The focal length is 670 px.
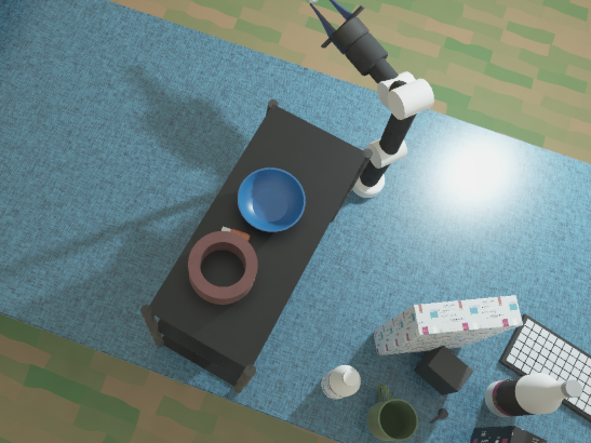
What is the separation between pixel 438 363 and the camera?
4.661ft

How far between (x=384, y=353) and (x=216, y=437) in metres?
0.808

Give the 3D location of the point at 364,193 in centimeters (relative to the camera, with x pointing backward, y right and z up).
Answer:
(-160.0, 16.3, 6.5)

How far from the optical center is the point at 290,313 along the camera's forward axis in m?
1.512

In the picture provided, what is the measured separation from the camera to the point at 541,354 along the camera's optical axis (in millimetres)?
1547

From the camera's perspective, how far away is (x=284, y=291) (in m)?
1.134

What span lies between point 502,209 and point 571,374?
1.320 feet

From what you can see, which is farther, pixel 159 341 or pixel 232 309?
pixel 159 341

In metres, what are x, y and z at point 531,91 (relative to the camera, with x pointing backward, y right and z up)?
(-2.599, 0.886, 0.493)

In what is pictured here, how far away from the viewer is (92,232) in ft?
4.945

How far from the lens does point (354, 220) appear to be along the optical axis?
1.604 m

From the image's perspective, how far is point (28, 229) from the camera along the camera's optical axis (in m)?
1.489

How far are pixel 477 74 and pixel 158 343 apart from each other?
5.753ft

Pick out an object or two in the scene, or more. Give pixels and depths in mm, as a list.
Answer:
- bottle (340, 381): 1343 mm

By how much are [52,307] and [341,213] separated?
701mm

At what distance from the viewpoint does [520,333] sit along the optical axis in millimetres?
1555
